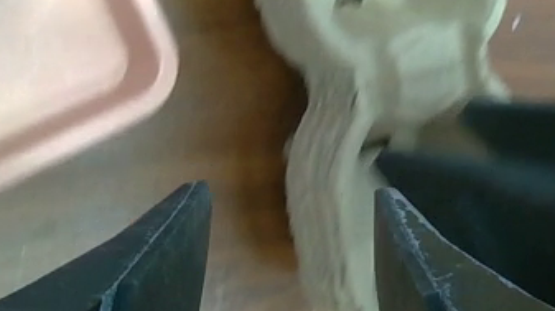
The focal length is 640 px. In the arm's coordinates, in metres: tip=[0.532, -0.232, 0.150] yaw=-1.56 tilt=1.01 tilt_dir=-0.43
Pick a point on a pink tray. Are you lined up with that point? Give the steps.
Pink tray: pixel (41, 50)
Spot straight below the gripper: (116, 161)
Gap right in the picture ≈ -0.033 m
Gap up in the picture ≈ 0.041 m
Picture right, in the arm's axes = (cos(yaw), sin(yaw)) = (cos(-1.56), sin(-1.56)) = (0.011, -1.000)
Picture up, in the arm's axes = (-sin(yaw), cos(yaw)) = (1.000, 0.011)
Move = gap right · picture right + gap up · picture up = -0.033 · (0.011, -1.000) + 0.041 · (1.000, 0.011) = (0.041, 0.033) m
New position = tip + move = (0.532, -0.232) + (0.041, 0.033) = (0.573, -0.199) m
Length of the move = √(0.041² + 0.033²) = 0.053 m
Lined up (within 0.02 m)? 0.053 ≥ 0.02, so no
